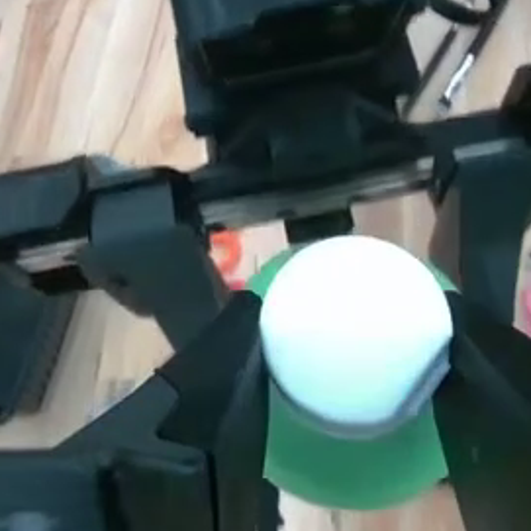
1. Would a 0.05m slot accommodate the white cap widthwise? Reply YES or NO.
YES
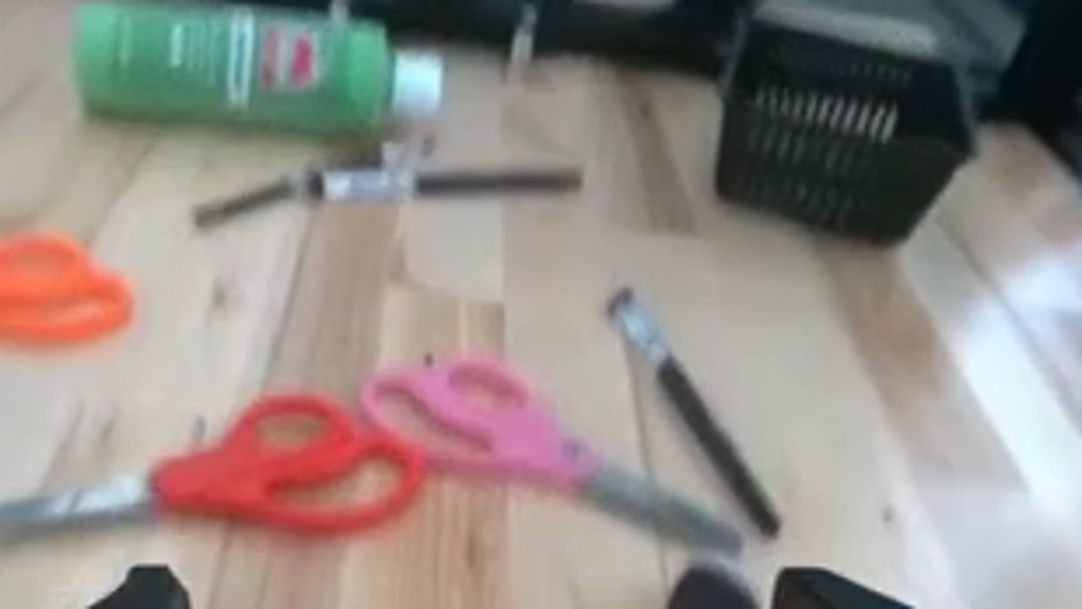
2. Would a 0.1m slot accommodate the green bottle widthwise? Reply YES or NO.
YES
